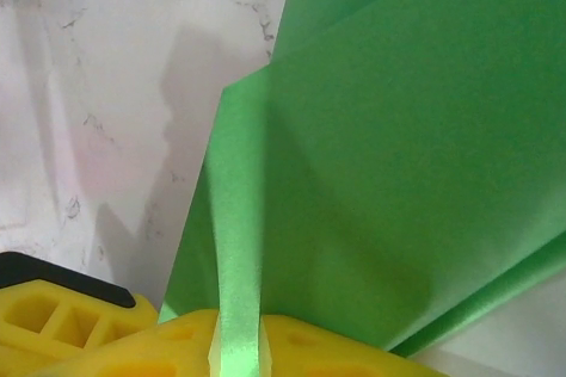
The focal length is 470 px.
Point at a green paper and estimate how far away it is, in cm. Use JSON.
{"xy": [419, 162], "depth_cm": 6.4}
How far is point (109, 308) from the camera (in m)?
0.12
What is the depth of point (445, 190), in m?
0.06
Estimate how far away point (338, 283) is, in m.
0.08
